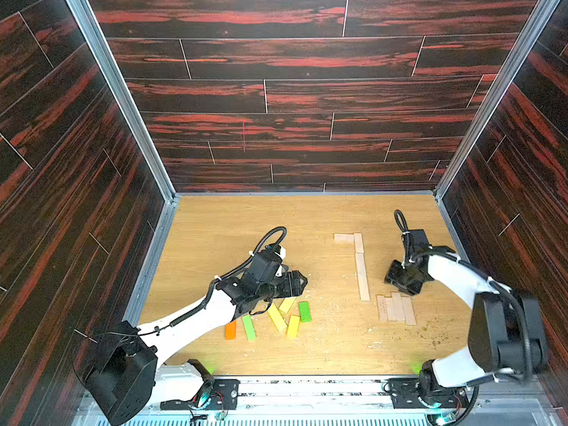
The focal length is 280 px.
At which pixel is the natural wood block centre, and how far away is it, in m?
(362, 270), 0.981 m
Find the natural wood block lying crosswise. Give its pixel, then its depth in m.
(345, 237), 1.067 m
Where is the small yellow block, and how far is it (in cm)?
(293, 329), 85.1 cm
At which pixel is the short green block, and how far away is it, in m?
(304, 306), 0.900 m
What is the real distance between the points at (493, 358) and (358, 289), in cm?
49.8
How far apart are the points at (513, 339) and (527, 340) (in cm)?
8.5
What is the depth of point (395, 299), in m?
0.901
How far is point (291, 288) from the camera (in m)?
0.719
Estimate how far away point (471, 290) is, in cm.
51.6
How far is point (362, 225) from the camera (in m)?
1.111
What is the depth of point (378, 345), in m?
0.831
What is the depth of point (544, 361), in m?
0.447
